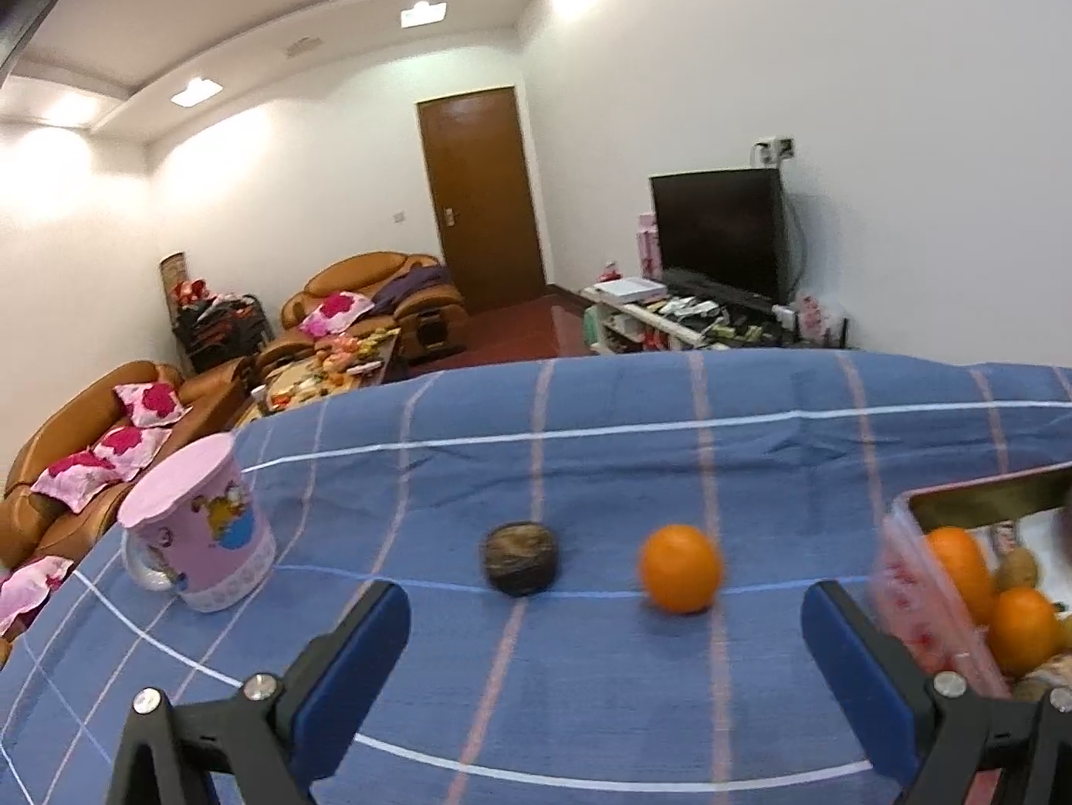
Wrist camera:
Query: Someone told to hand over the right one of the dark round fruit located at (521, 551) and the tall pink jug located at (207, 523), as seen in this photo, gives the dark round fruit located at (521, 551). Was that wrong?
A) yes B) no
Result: B
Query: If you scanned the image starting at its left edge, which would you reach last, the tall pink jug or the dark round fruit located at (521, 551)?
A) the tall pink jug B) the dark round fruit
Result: B
